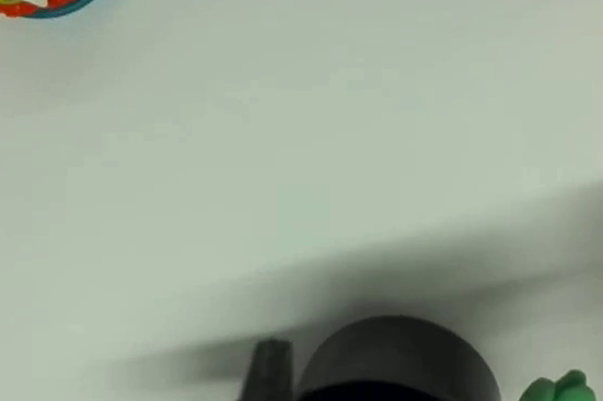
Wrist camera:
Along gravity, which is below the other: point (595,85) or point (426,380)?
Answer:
point (595,85)
